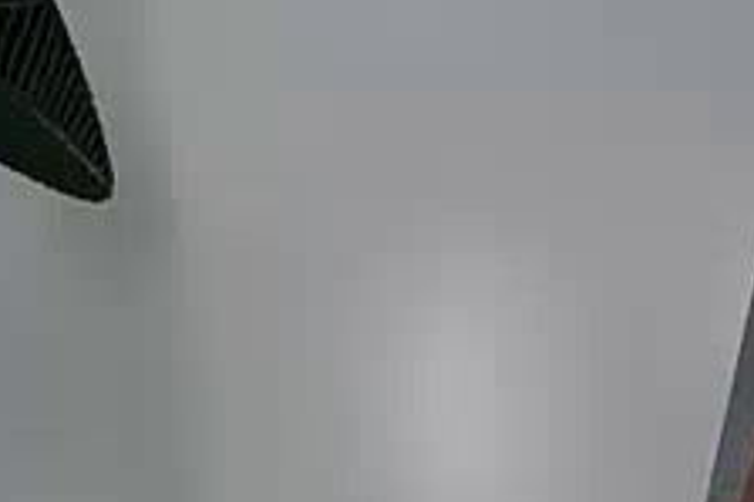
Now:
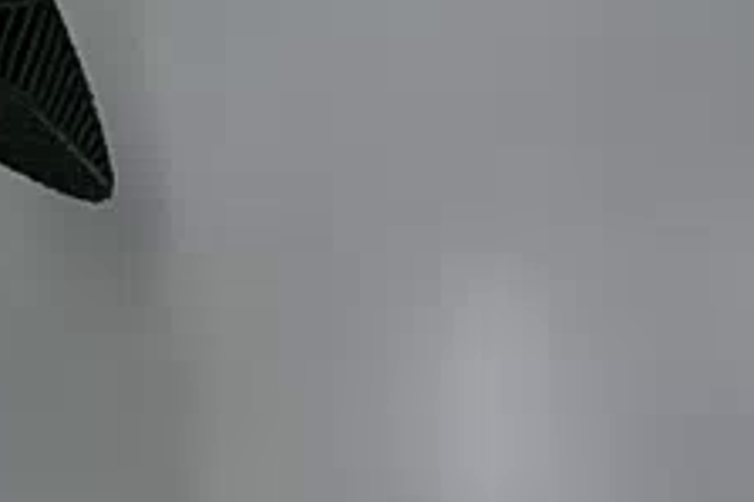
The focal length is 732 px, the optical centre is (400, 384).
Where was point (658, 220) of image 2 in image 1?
[572, 194]
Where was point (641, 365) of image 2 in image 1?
[561, 342]
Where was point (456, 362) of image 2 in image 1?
[360, 339]
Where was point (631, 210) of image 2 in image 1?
[542, 183]
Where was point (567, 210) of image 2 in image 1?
[472, 183]
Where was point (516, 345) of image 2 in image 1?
[425, 322]
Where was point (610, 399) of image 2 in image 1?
[530, 377]
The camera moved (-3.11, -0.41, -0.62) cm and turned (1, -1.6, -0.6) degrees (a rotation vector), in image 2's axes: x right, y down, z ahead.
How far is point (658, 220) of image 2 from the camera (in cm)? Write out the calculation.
In image 1: (572, 194)
Lens distortion: small
With the camera's turn undone = (572, 194) rotated by (-1, 1.6, 0.6) degrees = (595, 208)
Shift in x = 595 - 658 = -63 px
Pixels from centre = 595 - 400 = 195 px
Depth = (focal length * move right - pixels from centre * move ahead) / shift = (732 * (-3.11) - 195 * (-0.62)) / (-63) = (-2276.52 - (-120.9)) / (-63) = -2155.62 / (-63) = 34.2 cm
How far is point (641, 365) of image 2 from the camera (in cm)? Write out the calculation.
In image 1: (561, 342)
Lens distortion: small
With the camera's turn undone = (561, 342) rotated by (-1, 1.6, 0.6) degrees = (583, 356)
Shift in x = 583 - 641 = -58 px
Pixels from centre = 583 - 400 = 183 px
Depth = (focal length * move right - pixels from centre * move ahead) / shift = (732 * (-3.11) - 183 * (-0.62)) / (-58) = (-2276.52 - (-113.46)) / (-58) = -2163.06 / (-58) = 37.3 cm
